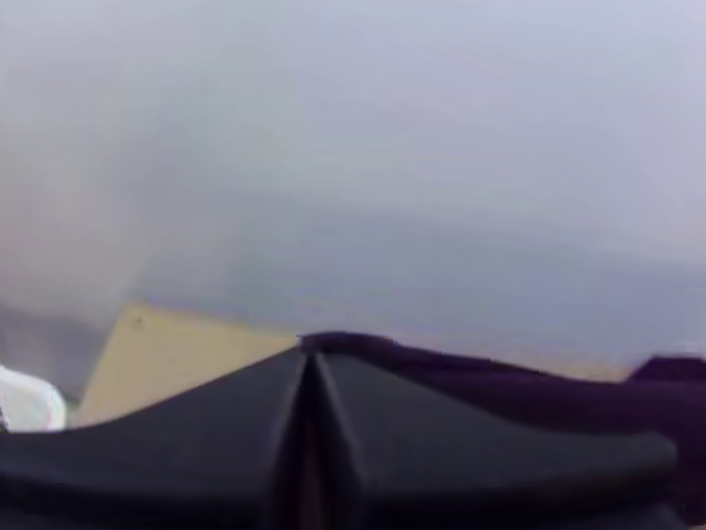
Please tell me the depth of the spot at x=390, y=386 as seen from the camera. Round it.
8 centimeters
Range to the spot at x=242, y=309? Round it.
67 centimeters
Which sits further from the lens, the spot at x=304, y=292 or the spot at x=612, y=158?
the spot at x=304, y=292
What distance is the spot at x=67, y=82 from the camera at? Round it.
46 centimeters
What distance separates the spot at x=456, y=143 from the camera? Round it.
53 centimeters
